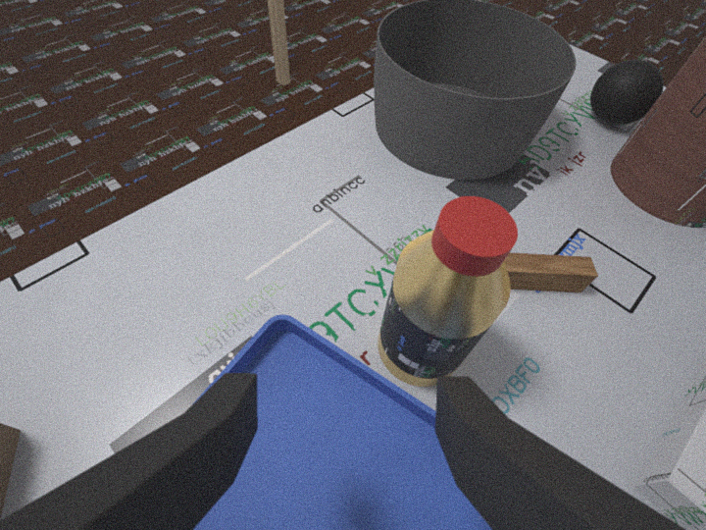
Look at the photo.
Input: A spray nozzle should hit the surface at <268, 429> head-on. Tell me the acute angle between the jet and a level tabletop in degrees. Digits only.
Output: 90
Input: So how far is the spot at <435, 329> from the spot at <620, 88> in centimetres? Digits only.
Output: 32.9
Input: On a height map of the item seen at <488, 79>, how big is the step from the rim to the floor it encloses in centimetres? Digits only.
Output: 7.6
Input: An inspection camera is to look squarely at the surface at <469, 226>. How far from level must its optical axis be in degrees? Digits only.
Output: 90
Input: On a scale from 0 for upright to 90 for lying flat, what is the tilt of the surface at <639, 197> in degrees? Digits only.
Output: 1
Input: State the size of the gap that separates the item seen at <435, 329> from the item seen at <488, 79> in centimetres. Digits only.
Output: 12.3
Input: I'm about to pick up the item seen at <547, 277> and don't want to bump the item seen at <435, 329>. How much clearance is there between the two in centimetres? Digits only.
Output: 4.4
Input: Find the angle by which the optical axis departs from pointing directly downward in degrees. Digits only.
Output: 35
